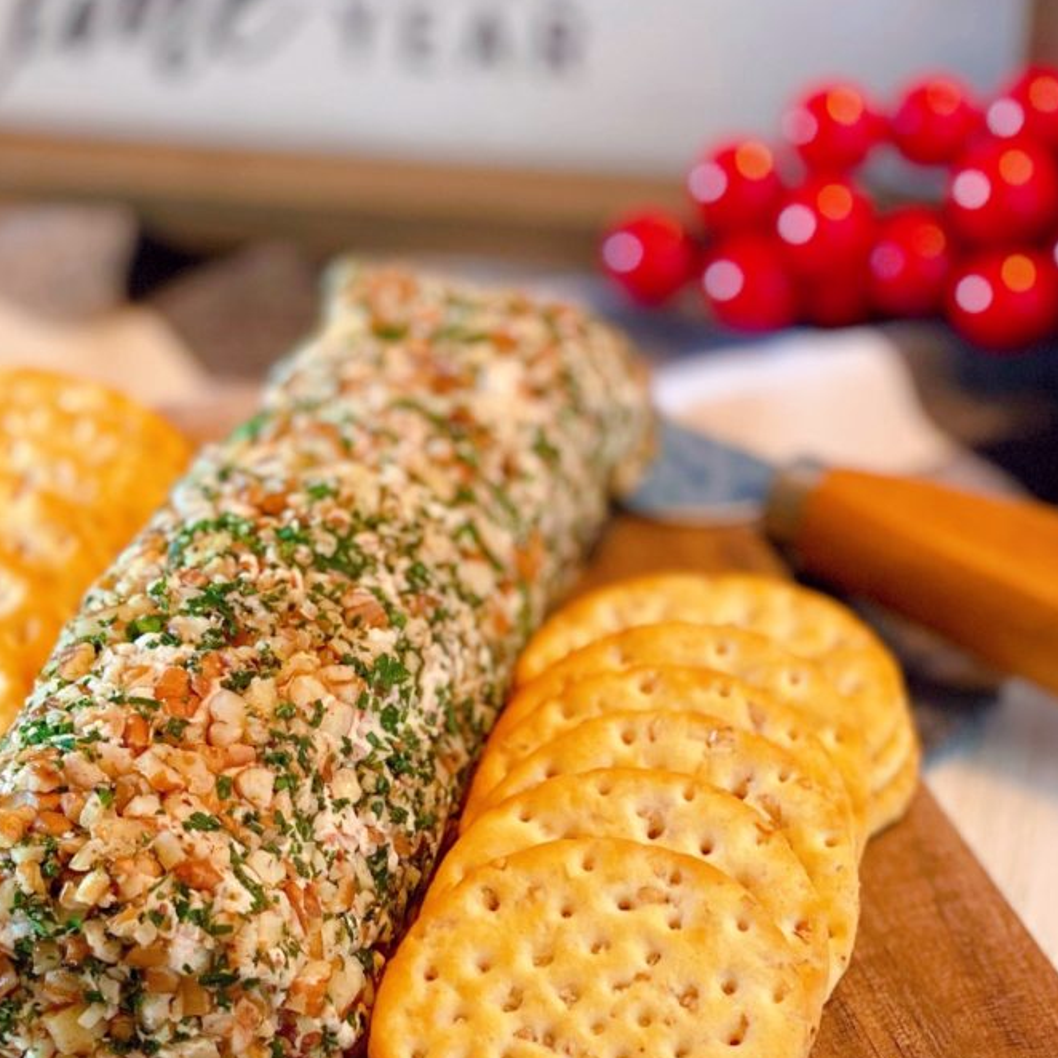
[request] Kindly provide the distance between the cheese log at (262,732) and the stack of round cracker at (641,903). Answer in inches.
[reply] 2.4
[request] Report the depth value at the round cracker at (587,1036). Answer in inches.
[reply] 18.2
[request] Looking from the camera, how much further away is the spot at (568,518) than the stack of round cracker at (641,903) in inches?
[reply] 4.2
